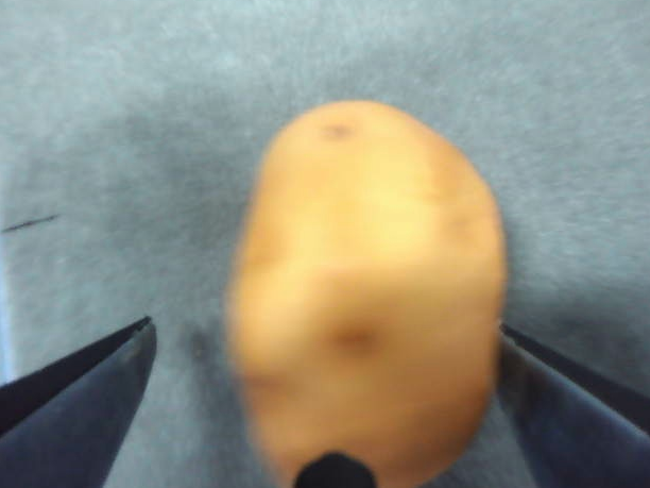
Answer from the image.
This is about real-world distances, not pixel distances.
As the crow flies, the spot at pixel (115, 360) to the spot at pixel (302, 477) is 49 mm.
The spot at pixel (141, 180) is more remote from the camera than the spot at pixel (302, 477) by 71 mm.
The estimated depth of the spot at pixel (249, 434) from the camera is 133 mm.
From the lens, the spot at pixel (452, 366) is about 101 mm away.
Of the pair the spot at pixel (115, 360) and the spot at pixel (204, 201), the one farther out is the spot at pixel (204, 201).
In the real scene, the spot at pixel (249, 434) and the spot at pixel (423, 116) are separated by 110 mm, point to point.
